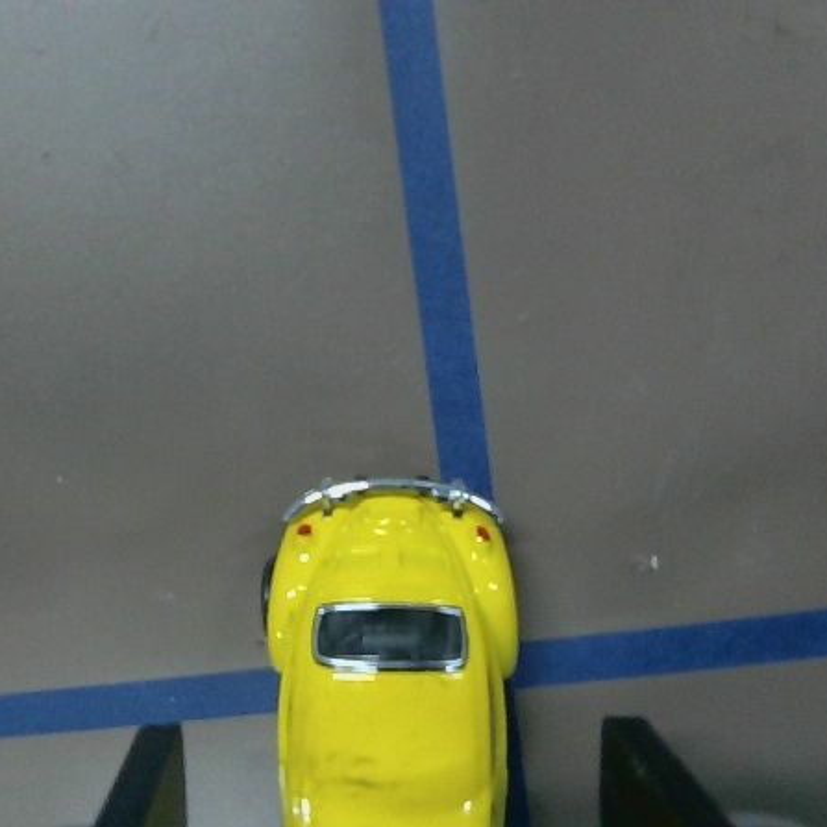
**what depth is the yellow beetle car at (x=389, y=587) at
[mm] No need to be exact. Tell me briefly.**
It's about 155 millimetres away.

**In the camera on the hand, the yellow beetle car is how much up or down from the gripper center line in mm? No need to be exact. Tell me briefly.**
33 millimetres up in the wrist view.

